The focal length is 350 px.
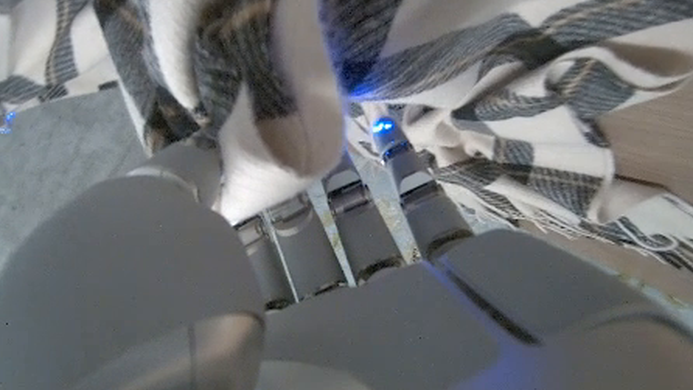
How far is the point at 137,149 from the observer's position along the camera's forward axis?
0.975 metres

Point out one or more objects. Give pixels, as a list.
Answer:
- striped cloth (424, 30)

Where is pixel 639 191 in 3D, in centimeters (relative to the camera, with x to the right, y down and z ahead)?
(24.9, -0.1, 34.9)

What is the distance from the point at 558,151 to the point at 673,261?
9.67 inches

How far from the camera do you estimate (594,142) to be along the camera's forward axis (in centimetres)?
31.4

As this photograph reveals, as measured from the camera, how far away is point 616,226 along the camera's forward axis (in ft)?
1.410

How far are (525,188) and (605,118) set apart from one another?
0.343ft

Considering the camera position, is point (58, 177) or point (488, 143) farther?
point (58, 177)

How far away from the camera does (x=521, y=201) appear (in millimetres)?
419

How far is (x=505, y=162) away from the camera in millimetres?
402

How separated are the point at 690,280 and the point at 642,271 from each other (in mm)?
54

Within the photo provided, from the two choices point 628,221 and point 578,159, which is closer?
point 578,159

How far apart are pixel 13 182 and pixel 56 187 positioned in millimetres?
95

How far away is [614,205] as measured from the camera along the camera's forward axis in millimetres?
356

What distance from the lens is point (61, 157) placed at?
2.682ft

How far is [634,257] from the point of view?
1.670ft

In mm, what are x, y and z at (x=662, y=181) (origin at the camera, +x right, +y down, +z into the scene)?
(261, -9, 342)

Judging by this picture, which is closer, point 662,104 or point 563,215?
point 662,104
